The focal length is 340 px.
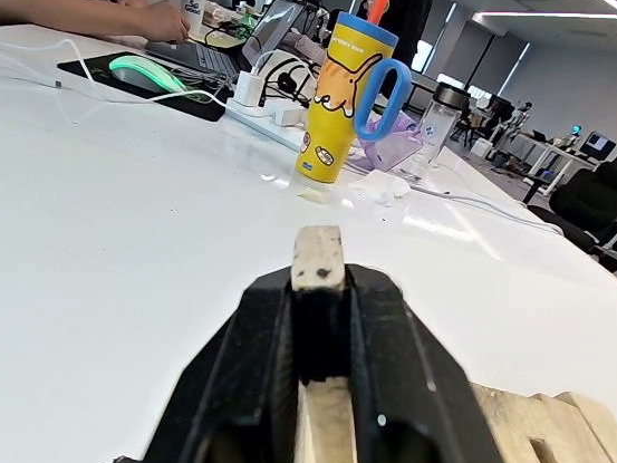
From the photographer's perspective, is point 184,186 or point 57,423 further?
point 184,186

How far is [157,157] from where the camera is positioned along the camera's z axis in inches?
15.19

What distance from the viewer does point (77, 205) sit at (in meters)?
0.269

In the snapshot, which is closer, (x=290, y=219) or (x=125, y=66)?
(x=290, y=219)

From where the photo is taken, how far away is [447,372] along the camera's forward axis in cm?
5.7

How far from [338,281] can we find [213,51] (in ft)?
3.746

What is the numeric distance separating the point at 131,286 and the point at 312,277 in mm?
186

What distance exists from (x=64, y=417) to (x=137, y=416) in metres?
0.029

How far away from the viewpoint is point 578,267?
58.6cm

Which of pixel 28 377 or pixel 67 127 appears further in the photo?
pixel 67 127

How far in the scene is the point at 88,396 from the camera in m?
0.156

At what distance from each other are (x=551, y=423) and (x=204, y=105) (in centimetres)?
62.4

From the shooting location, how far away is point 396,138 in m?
0.632

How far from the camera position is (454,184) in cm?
78.3

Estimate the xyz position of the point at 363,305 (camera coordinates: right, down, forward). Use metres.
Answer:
(0.011, 0.015, 0.068)

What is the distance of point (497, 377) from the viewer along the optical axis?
26.6 cm

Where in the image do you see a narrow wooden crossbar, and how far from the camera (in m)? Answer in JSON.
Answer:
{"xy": [317, 260], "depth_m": 0.081}

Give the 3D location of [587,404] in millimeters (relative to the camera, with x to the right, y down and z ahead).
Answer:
(212, 131, 242)
